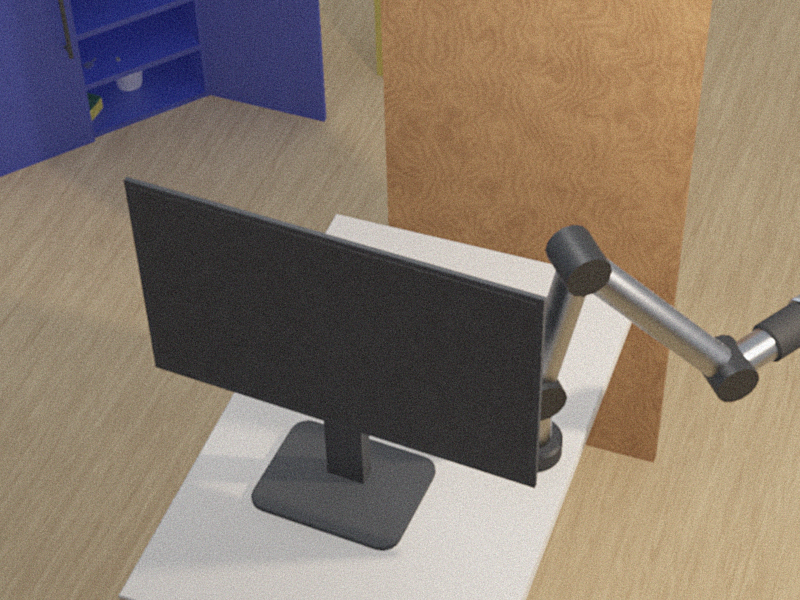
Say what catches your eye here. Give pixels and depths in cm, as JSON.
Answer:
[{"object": "monitor", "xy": [342, 357], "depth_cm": 232.0}]

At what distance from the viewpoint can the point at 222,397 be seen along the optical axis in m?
3.579

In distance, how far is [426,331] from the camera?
7.278 ft

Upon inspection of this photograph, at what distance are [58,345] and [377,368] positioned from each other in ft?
5.024

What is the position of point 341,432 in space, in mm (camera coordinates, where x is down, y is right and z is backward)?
(177, -78, -2446)

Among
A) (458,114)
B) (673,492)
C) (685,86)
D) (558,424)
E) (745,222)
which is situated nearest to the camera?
(558,424)

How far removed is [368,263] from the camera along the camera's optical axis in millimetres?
2178

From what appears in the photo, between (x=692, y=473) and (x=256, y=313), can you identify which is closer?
(x=256, y=313)

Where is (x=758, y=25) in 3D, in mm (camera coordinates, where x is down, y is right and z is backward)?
(-659, 861, -4386)

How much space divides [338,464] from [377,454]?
69 millimetres

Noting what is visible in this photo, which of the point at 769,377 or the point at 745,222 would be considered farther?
the point at 745,222

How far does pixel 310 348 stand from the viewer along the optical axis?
233.4cm

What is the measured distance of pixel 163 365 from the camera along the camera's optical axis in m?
2.493

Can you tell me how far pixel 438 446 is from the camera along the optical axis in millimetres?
2363

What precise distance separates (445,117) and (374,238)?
285mm

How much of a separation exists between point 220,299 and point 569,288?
1.463 feet

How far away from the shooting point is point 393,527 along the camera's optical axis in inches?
96.55

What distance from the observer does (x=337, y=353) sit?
2.318 m
